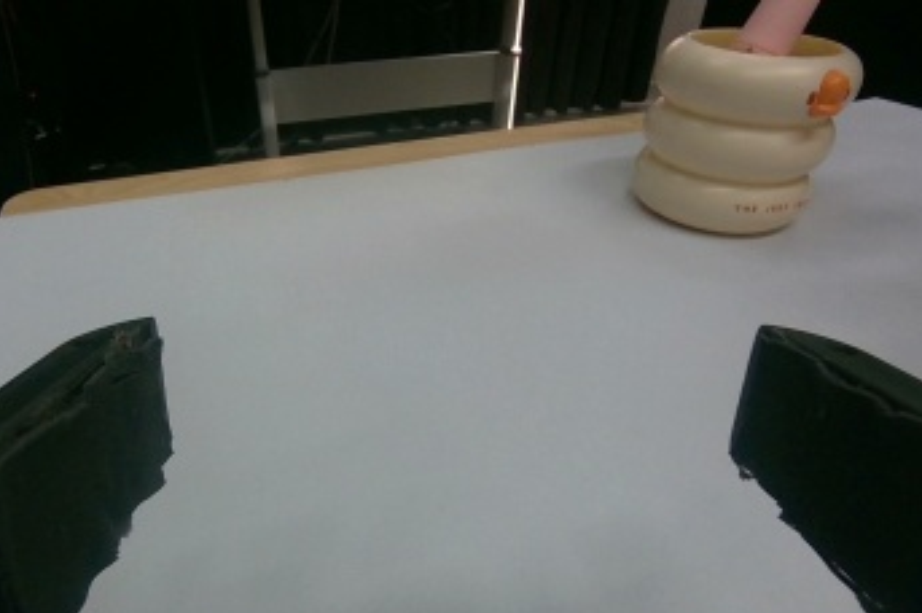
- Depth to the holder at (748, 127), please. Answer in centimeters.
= 31
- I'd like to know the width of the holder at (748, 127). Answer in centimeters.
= 10
